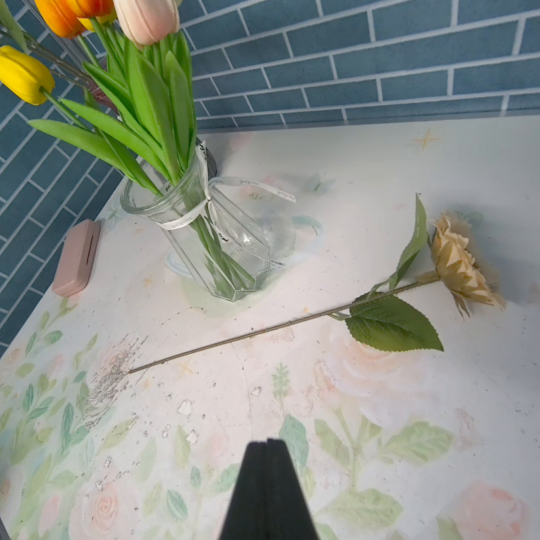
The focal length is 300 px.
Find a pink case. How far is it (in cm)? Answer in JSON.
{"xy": [82, 239], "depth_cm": 63.0}
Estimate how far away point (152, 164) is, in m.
0.305
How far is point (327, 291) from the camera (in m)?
0.371
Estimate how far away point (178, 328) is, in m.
0.448
